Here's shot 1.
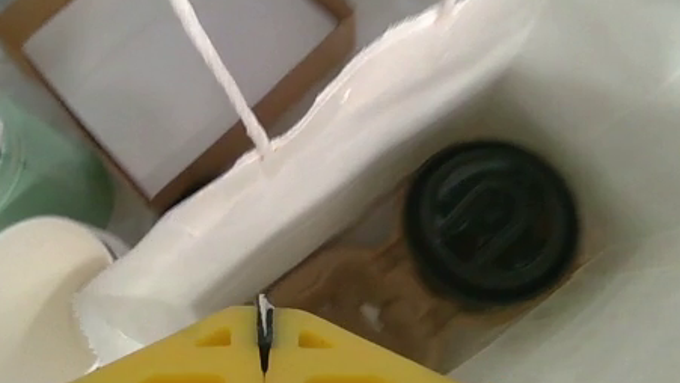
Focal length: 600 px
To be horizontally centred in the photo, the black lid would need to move left.
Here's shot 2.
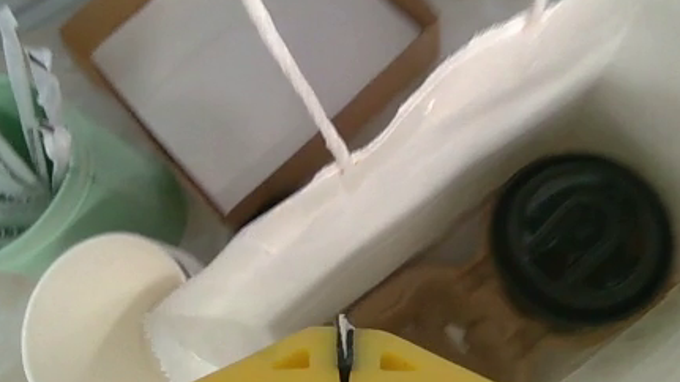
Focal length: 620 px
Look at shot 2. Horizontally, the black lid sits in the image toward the right.
